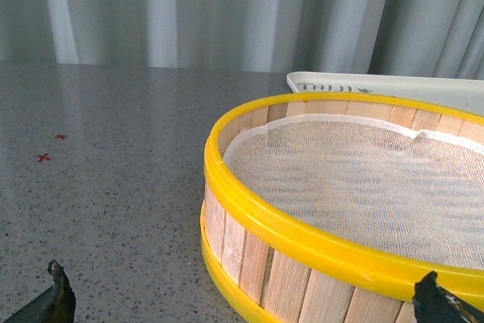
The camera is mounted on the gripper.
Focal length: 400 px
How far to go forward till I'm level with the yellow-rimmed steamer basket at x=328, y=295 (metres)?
0.047
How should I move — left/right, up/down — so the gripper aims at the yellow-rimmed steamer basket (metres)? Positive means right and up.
[+0.041, -0.043]
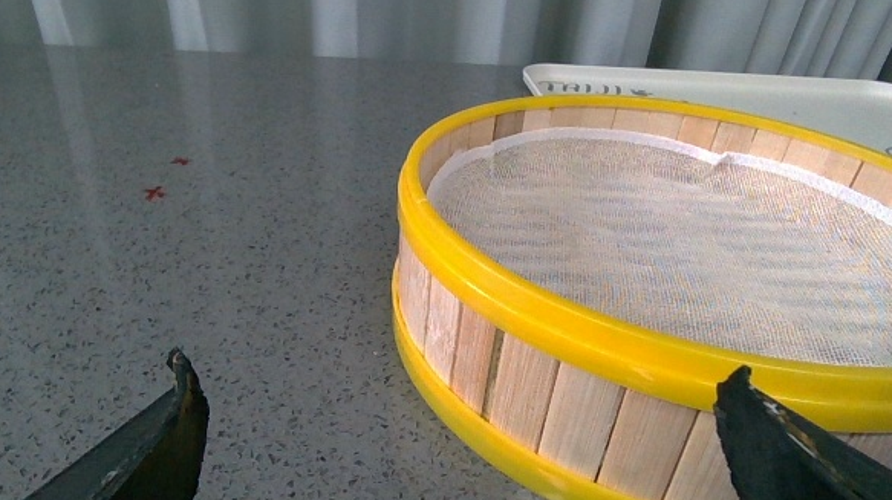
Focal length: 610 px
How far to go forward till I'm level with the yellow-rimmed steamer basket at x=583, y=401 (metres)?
0.047
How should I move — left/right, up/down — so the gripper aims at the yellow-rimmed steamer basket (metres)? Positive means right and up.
[+0.040, -0.043]
